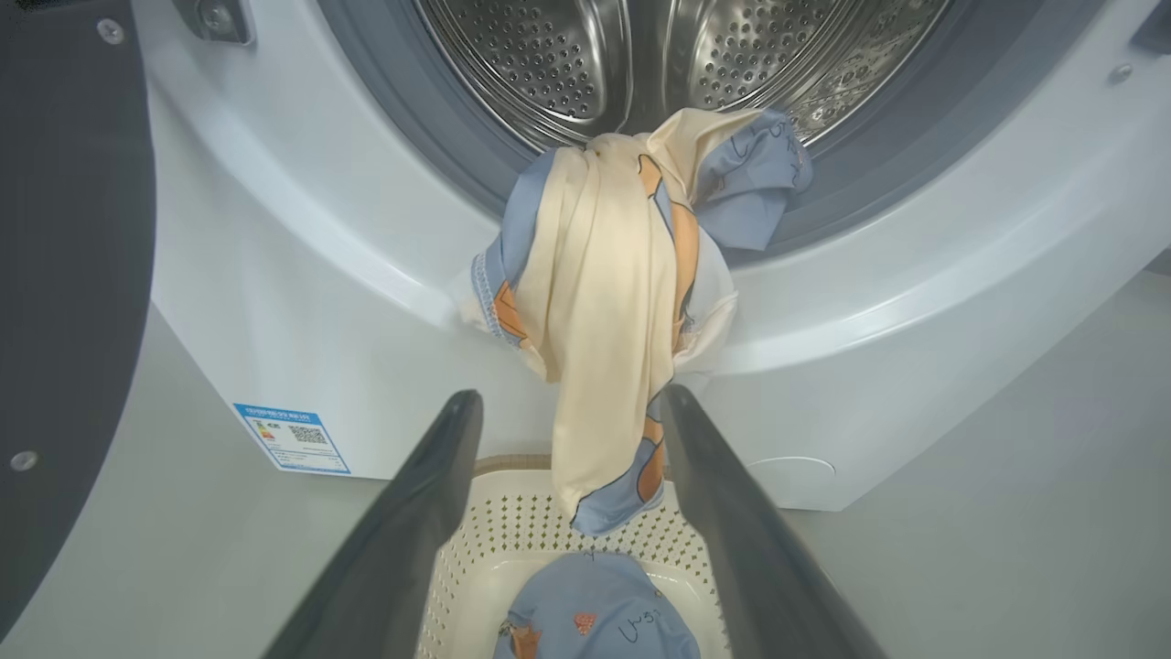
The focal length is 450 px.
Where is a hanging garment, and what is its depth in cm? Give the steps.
Position in the image: (605, 303)
Edge pixels: (498, 236), (716, 340)
Apparent size = sqrt((716 - 498)^2 + (340 - 236)^2) = 242 px
Actual size ≈ 12.0 cm
Distance = focal length * actual size / apparent size = 450 * 12.0 / 242 = 22.3 cm
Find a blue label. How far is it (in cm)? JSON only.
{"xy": [290, 437], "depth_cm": 35.8}
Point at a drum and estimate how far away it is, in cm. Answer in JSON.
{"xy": [641, 56], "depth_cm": 48.1}
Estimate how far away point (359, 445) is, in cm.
36.4
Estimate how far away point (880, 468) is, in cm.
38.9
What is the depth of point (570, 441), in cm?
23.3
